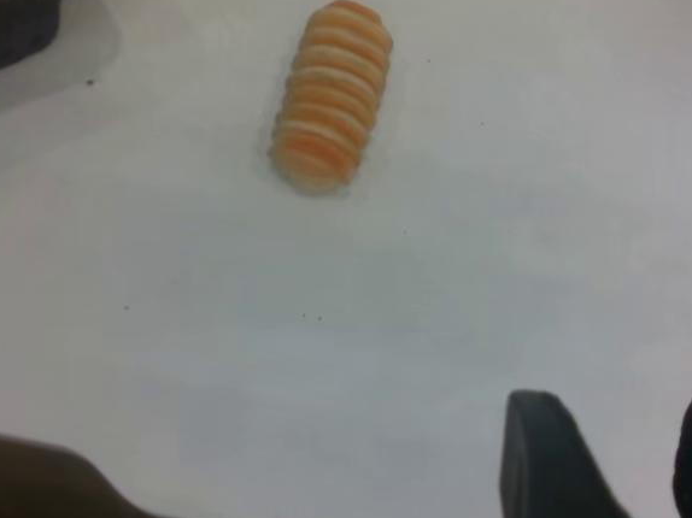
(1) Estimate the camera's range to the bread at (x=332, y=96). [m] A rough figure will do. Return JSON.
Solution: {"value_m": 0.47}
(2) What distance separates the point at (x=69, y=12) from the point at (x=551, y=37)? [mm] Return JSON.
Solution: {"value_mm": 358}
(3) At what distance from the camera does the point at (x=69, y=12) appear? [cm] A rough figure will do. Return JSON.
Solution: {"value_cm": 53}
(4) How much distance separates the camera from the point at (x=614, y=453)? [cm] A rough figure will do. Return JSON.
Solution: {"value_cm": 43}
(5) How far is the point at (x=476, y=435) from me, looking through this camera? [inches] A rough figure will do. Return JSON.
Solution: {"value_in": 17}
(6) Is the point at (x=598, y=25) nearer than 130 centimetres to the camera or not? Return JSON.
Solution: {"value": true}
